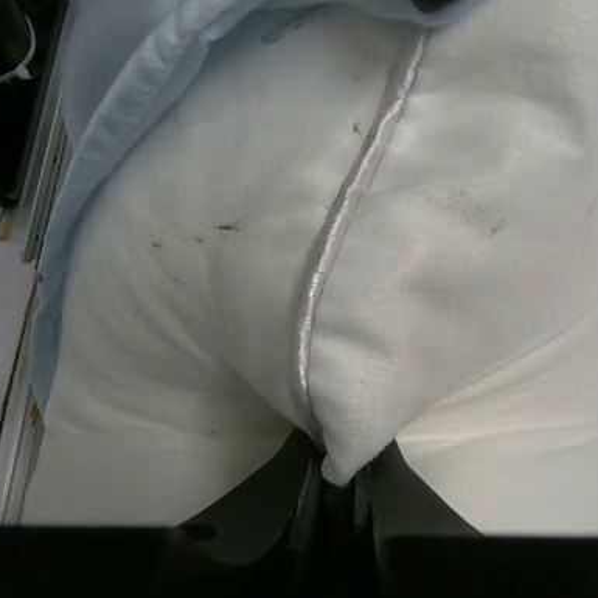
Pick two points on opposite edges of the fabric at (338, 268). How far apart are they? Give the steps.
Physical size ≈ 9.3 cm
Edges: (334, 479), (344, 8)
Size in pixels = √((344 − 334)² + (479 − 8)²) = 471 px
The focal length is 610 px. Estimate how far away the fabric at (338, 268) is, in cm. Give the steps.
Depth = focal length × physical size / size in pixels = 610 × 9.3 / 471 = 12.0 cm
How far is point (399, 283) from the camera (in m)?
0.120
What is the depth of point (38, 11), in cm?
39.5
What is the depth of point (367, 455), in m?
0.115
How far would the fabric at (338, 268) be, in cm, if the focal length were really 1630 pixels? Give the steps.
Depth = focal length × physical size / size in pixels = 1630 × 9.3 / 471 = 32.2 cm
